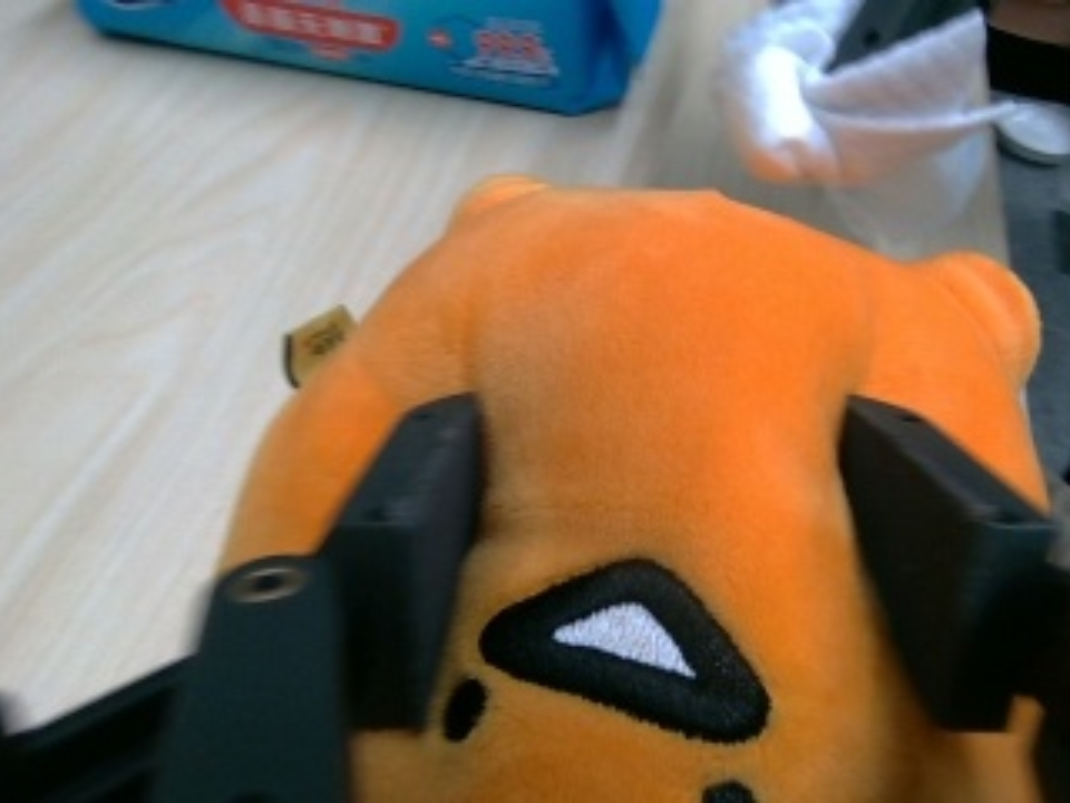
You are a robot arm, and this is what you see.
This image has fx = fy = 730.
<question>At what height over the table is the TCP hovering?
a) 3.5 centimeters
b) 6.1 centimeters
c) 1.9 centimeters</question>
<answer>b)</answer>
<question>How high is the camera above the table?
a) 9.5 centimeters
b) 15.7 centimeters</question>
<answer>b)</answer>
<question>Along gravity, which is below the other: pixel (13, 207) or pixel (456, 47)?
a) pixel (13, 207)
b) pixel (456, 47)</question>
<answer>a)</answer>
